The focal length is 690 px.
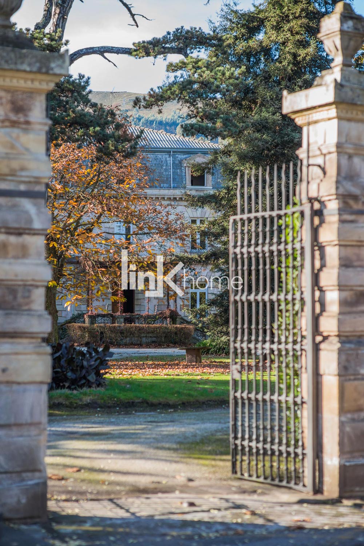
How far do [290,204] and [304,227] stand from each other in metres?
0.47

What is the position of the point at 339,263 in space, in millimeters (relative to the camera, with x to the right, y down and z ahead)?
(1486, -87, 6469)

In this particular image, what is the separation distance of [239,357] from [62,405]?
5.86m

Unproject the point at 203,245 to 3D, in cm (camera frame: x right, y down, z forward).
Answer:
(84, -106, 2648)

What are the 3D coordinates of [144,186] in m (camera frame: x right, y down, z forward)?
(-1.39, -3.18, 25.36)

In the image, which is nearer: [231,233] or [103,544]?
[103,544]

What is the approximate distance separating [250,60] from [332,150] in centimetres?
2103

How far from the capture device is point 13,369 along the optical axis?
558 cm

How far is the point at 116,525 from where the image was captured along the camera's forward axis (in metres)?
5.38

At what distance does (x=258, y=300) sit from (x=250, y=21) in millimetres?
21750

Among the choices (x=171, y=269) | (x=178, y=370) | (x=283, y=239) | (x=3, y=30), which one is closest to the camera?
(x=3, y=30)

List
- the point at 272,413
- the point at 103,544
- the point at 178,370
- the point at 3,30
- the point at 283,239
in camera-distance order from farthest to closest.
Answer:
the point at 178,370, the point at 272,413, the point at 283,239, the point at 3,30, the point at 103,544

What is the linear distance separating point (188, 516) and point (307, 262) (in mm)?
2588

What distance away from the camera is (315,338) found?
21.7ft

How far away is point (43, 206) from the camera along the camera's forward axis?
228 inches

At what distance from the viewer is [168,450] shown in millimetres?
8328

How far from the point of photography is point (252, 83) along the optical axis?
25484 millimetres

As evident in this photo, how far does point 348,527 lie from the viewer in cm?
546

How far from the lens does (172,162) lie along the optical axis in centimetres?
4444

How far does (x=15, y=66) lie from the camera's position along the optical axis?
5.62 metres

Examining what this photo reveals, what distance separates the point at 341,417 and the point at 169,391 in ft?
25.1

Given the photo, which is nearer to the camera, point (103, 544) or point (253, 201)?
point (103, 544)

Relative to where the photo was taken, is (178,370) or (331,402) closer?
(331,402)
